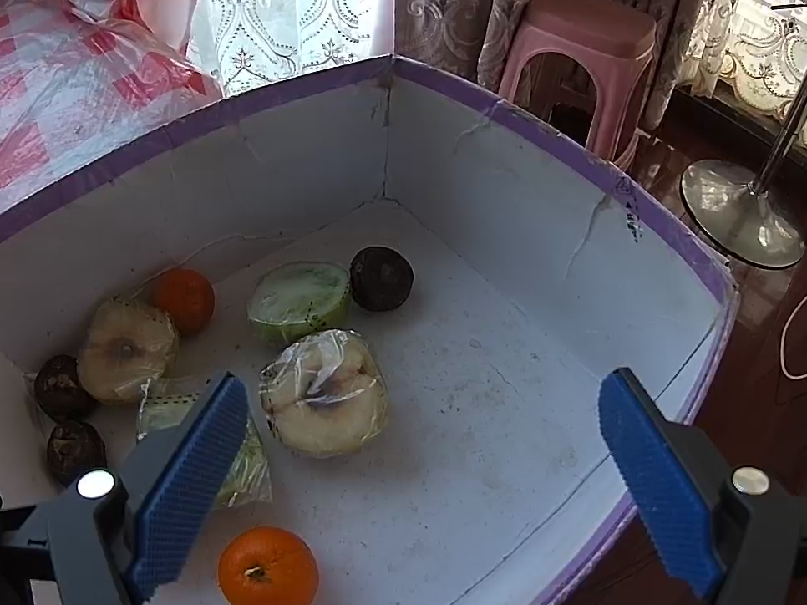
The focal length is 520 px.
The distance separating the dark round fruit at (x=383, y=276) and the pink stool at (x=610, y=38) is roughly 857 mm.
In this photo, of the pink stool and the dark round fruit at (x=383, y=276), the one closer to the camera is the dark round fruit.
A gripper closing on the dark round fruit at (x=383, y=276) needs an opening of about 37 mm.
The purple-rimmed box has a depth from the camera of 225 mm.
